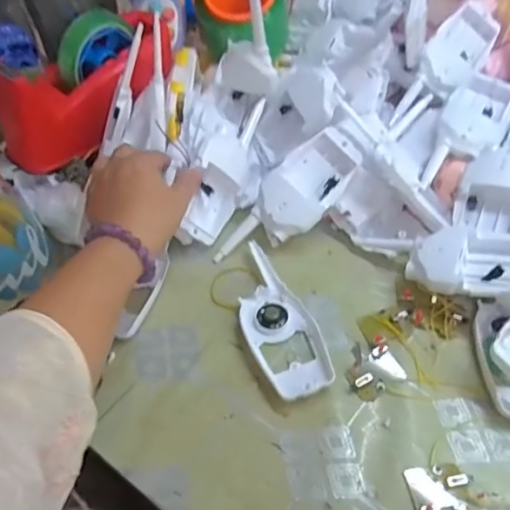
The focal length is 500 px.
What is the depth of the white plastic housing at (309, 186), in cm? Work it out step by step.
Endpoints: (262, 225), (353, 144)
Real size: about 11.6 cm
Apparent size = sqrt((353 - 262)^2 + (225 - 144)^2) = 122 px
Distance from the camera = focal length * real size / apparent size = 500 * 11.6 / 122 = 47.5 cm
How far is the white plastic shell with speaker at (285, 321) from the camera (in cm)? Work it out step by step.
Endpoints: (249, 242), (334, 380)
Real size: about 14.4 cm
Apparent size = sqrt((334 - 249)^2 + (380 - 242)^2) = 162 px
Distance from the camera = focal length * real size / apparent size = 500 * 14.4 / 162 = 44.4 cm
